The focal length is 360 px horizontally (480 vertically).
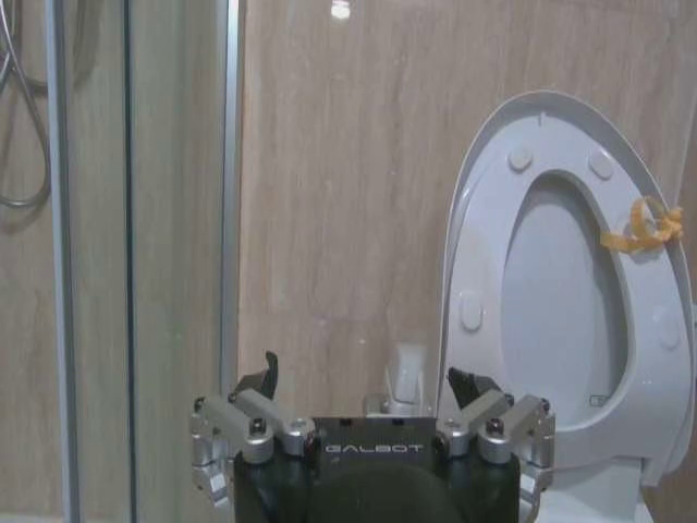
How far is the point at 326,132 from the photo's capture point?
0.77m

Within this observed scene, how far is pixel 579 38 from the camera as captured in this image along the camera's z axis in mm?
770

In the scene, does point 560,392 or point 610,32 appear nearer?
point 560,392

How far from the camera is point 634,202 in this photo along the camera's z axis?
0.50 m

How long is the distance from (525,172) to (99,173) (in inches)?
32.49

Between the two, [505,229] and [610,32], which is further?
[610,32]

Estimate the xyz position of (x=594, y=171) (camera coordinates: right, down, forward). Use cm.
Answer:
(35.6, -10.5, 51.2)

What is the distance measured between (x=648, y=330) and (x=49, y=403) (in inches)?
44.32

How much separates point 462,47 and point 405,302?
0.43 m

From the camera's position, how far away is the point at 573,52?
77.3 cm

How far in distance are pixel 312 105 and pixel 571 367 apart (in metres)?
0.61

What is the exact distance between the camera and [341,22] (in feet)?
2.47

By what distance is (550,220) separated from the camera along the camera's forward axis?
1.775ft

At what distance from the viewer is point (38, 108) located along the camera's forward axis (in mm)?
743

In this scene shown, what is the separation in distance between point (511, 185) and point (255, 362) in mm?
586

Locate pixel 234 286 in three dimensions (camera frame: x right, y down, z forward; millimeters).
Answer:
(-249, 30, 767)

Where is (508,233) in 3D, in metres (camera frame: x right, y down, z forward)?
(0.226, -0.036, 0.505)

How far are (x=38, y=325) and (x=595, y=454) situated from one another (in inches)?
41.73

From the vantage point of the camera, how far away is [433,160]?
0.78m

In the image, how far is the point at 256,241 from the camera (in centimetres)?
78.0

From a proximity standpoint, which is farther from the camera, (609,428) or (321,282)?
(321,282)
